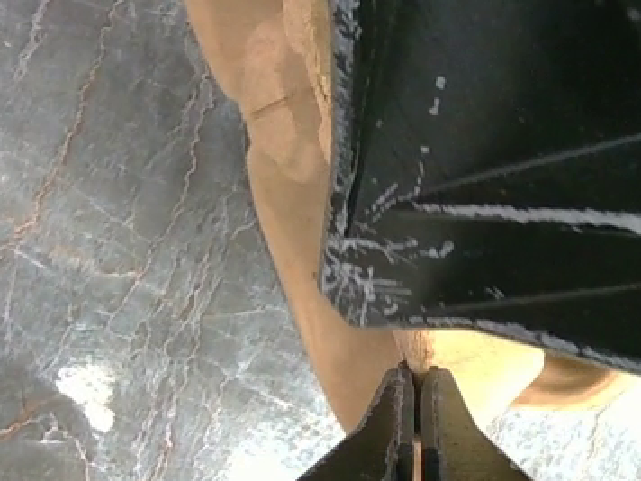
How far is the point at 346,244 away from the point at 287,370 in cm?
14.5

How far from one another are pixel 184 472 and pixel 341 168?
176 millimetres

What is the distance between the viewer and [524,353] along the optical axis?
0.553 feet

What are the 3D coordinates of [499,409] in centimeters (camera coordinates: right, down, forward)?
(4.3, 4.1, 16.4)

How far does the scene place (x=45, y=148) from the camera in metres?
0.229

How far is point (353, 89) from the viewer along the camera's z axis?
8.6cm

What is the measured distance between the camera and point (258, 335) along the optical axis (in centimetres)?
24.5

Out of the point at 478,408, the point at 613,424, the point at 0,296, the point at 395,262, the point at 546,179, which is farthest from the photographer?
the point at 613,424

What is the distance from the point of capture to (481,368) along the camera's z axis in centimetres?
16.1

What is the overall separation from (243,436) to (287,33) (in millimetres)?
143

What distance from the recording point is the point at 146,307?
23.8cm

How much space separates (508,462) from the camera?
0.295 feet

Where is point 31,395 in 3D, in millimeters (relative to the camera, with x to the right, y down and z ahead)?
(-90, 49, 232)

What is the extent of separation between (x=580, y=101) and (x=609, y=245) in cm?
1.9

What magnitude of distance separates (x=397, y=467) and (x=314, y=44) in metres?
0.089

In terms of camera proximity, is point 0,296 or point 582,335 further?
point 0,296

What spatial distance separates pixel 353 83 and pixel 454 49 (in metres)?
0.014

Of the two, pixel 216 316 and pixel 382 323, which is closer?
pixel 382 323

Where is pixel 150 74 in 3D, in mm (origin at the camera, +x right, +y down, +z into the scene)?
(-52, -51, 233)

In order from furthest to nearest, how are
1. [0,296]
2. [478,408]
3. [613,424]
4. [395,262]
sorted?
[613,424], [0,296], [478,408], [395,262]

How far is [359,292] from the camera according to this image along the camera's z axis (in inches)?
4.61

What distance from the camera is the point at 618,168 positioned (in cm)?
6.9

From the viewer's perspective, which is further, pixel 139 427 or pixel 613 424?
pixel 613 424
